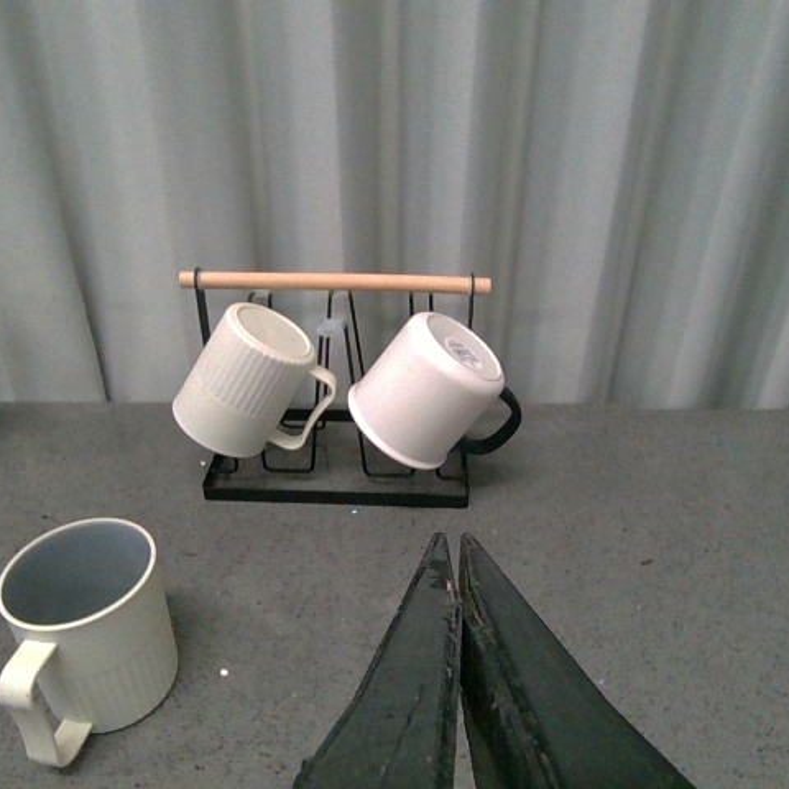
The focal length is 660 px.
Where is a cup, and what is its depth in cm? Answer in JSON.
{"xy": [79, 599], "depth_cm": 39.6}
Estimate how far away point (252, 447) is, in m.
0.516
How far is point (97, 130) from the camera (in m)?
0.574
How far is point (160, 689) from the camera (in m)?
0.382
